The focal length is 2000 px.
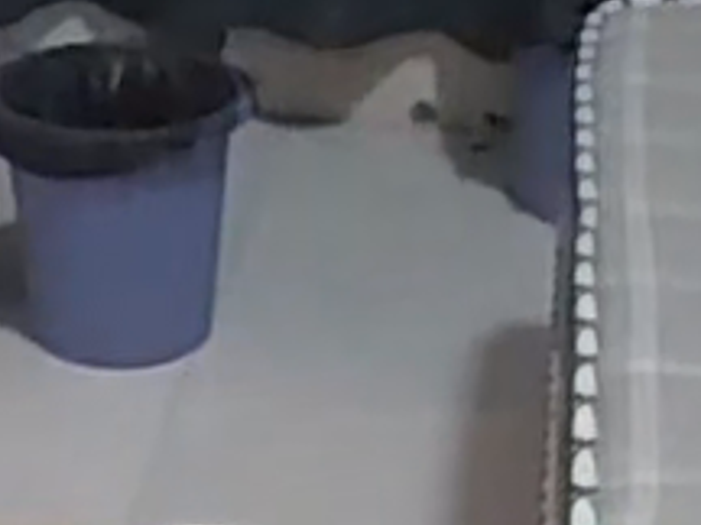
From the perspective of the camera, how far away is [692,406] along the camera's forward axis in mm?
1042

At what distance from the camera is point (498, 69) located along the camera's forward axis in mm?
2128

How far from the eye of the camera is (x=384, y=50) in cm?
222.7

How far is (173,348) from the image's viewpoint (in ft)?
5.981

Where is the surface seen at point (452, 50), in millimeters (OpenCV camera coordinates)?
(109, -227, 2141)

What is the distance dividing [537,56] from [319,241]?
13.73 inches

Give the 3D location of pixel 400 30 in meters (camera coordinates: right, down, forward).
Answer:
(0.056, -0.259, 2.235)

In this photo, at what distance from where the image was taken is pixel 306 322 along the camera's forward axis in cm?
186.9

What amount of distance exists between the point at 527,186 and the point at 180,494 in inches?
20.39

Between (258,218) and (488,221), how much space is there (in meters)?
0.230

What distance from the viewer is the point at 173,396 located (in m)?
1.802

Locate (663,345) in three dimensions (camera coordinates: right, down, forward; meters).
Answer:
(0.173, 0.046, 1.098)

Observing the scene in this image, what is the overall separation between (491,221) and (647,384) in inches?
37.15

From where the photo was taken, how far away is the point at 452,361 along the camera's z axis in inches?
73.40

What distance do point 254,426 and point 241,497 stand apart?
0.068 meters

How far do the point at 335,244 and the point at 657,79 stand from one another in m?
0.588

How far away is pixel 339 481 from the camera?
180.3 centimetres

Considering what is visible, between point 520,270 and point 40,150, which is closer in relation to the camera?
point 40,150

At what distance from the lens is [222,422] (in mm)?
1808
